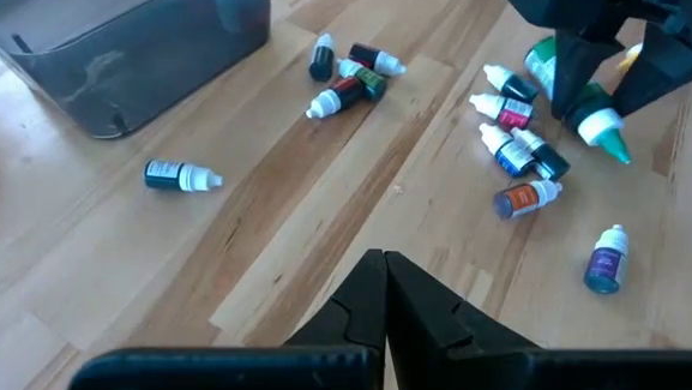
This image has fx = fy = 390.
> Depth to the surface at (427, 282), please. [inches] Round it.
3 in.
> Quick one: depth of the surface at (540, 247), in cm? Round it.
25 cm.
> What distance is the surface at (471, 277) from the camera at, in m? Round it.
0.24 m.
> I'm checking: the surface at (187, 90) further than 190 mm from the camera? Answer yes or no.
Yes.
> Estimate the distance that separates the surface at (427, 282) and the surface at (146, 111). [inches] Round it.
11 in.
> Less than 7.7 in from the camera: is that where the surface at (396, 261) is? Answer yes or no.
Yes.
